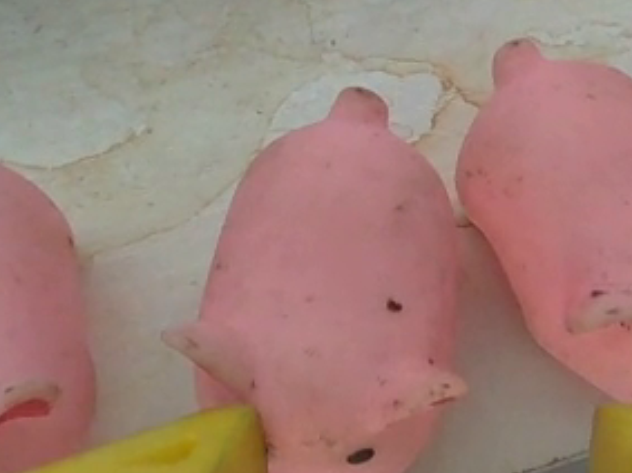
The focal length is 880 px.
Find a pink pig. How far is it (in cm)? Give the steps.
Pixel: (322, 329)
Opposite edges: (241, 182), (428, 438)
Size in pixels = sqrt((428 - 241)**2 + (438 - 182)**2) = 317 px
Actual size ~ 3.7 cm
Depth = focal length * actual size / size in pixels = 880 * 3.7 / 317 = 10.3 cm
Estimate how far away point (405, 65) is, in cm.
13.6
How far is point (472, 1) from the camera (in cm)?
14.0
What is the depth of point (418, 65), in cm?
13.6
